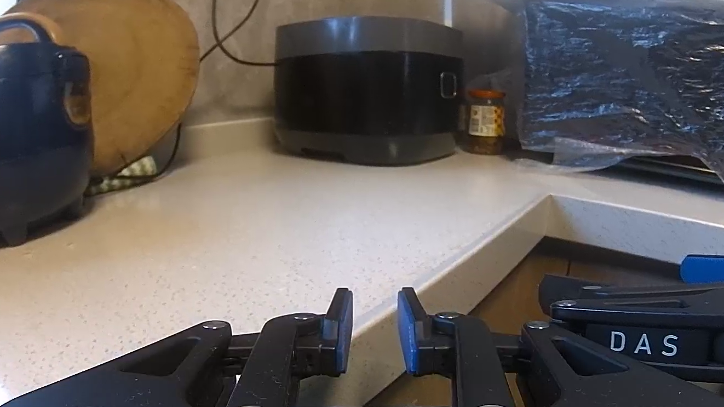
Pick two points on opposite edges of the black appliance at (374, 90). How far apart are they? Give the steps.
Physical size ~ 30.9 cm
Edge pixels: (274, 88), (459, 92)
Apparent size = sqrt((459 - 274)**2 + (92 - 88)**2) = 185 px
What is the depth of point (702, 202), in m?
0.41
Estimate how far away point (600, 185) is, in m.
0.49
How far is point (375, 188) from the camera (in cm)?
48.2
